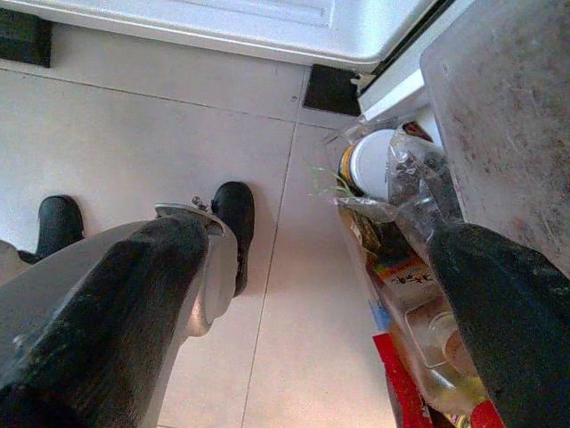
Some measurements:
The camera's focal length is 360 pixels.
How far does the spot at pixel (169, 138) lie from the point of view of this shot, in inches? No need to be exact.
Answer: 24
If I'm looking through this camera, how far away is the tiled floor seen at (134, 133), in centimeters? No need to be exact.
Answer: 61
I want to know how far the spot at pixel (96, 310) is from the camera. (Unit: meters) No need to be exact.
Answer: 0.06
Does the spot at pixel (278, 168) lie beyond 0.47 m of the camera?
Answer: yes
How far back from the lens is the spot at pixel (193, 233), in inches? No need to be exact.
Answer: 4
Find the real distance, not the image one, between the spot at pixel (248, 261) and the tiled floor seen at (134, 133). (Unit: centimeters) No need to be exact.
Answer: 30
